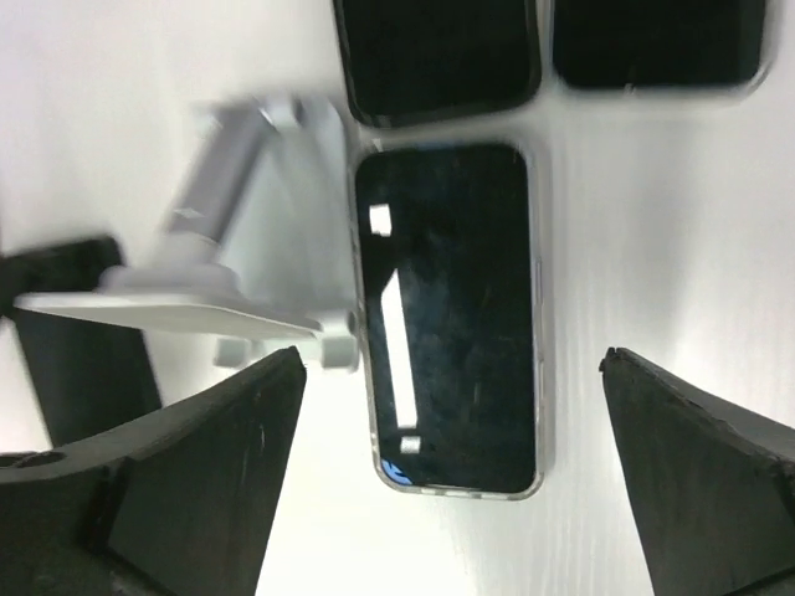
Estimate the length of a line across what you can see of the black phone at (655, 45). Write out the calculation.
Real span ≈ 7.0 cm
Endpoints: (553, 45), (763, 45)
Span in the image = 763 - 553 = 210 px
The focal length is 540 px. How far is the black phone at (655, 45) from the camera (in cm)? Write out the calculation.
Depth = focal length · real span / span in the image = 540 · 7.0 / 210 = 18.0 cm
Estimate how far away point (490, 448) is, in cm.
23.0
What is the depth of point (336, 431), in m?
0.253
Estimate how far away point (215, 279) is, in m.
0.161
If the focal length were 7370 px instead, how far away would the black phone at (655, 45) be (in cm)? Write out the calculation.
Depth = focal length · real span / span in the image = 7370 · 7.0 / 210 = 245.7 cm
